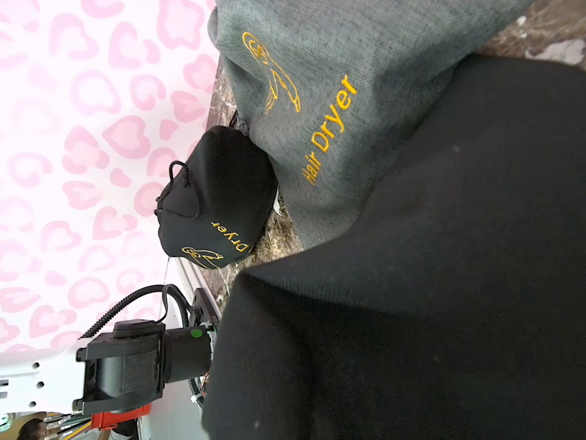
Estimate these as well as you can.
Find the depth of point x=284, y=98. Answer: Maybe 0.228 m.
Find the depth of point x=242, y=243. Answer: Maybe 0.332 m.
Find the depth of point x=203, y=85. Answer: Maybe 0.595 m.
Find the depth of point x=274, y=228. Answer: Maybe 0.331 m.
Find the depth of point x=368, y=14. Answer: Maybe 0.144 m.
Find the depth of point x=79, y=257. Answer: Maybe 0.602 m.
